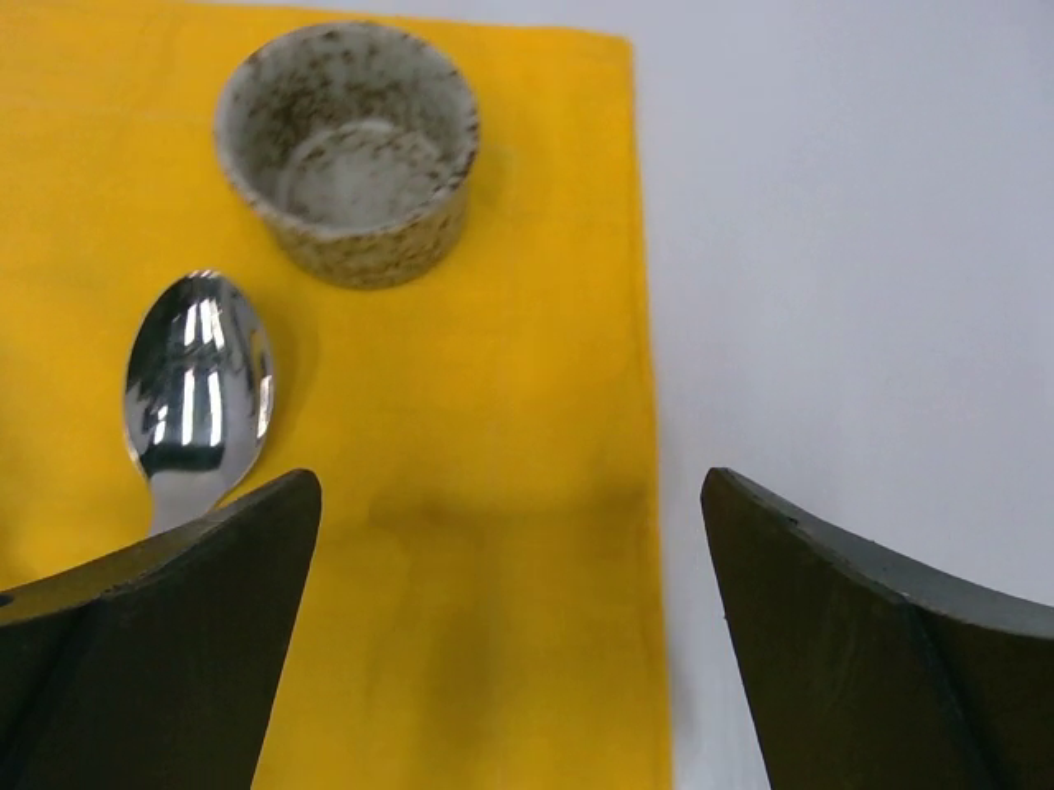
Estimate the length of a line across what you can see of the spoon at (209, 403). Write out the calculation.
Real size: about 3.8 cm
Edge pixels: (124, 403), (272, 403)
Apparent size = 272 - 124 = 148 px
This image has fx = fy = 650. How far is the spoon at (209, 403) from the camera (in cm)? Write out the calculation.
Distance = focal length * real size / apparent size = 650 * 3.8 / 148 = 16.7 cm
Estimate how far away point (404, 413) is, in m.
0.192
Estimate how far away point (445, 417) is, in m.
0.193
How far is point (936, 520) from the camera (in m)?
0.200
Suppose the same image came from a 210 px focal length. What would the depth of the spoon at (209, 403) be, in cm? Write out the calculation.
Distance = focal length * real size / apparent size = 210 * 3.8 / 148 = 5.4 cm
